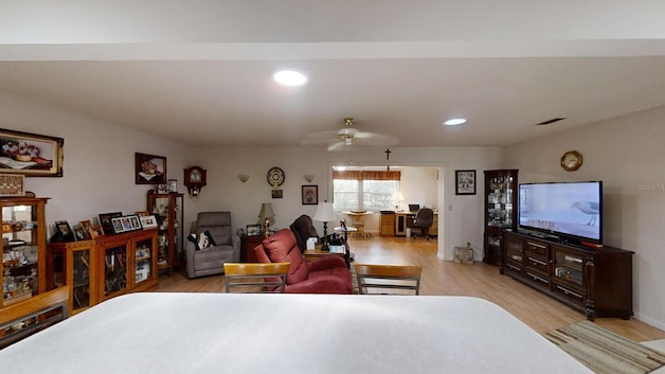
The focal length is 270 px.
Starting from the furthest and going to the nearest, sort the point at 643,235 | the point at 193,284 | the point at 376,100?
1. the point at 193,284
2. the point at 643,235
3. the point at 376,100

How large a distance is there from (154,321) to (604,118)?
14.8ft

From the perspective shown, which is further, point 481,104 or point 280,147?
point 280,147

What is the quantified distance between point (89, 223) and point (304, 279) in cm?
249

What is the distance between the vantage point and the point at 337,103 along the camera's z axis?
8.12ft

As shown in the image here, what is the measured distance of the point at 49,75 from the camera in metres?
1.93

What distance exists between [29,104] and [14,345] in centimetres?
279

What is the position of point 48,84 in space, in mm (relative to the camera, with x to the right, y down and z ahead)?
(-2236, -809, 2094)

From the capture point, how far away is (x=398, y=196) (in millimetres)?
8468

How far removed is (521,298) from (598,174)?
1.81 m

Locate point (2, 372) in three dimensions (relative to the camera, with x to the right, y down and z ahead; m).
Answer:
(-0.91, 0.51, 0.74)

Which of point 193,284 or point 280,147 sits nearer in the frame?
point 193,284

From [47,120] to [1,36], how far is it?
2119mm

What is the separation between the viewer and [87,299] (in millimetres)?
2890

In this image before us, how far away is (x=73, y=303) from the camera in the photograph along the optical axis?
2.77 metres

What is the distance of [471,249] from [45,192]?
20.1 feet

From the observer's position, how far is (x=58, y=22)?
113 cm

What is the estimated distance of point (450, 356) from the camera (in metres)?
0.82

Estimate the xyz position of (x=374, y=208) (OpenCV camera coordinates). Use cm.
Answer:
(138, 69, 875)

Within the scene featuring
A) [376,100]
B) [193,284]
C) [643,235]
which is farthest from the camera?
[193,284]

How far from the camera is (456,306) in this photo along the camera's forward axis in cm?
114

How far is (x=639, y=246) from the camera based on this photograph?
9.42 feet
